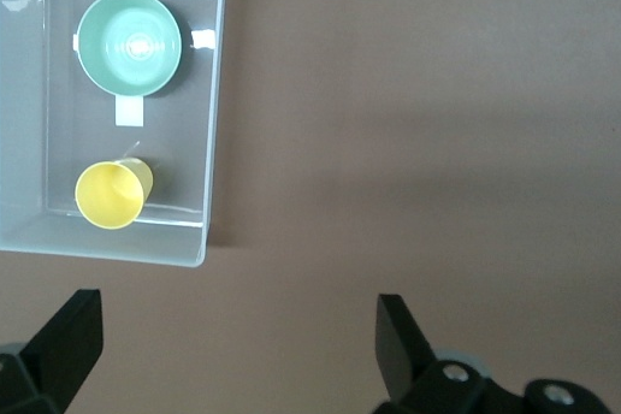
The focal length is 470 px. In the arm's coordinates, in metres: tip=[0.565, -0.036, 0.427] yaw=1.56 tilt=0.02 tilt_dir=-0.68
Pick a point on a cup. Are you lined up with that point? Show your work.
Cup: at (112, 187)
Where the gripper would land: (267, 156)
Error right in the image ≈ -0.187 m
Error up in the image ≈ -0.031 m
Image right, in the arm's axes = (cos(yaw), sin(yaw)) = (cos(1.56), sin(1.56)) = (0.011, 1.000)
Image up, in the arm's axes = (-sin(yaw), cos(yaw)) = (-1.000, 0.011)
Move = error right · image right + error up · image up = -0.187 · (0.011, 1.000) + (-0.031) · (-1.000, 0.011) = (0.029, -0.187) m
Goal = tip + move = (0.565, -0.036) + (0.029, -0.187) = (0.594, -0.223) m
Length of the move = √(0.029² + (-0.187)²) = 0.189 m
Lined up (within 0.02 m)? 0.189 ≥ 0.02, so no
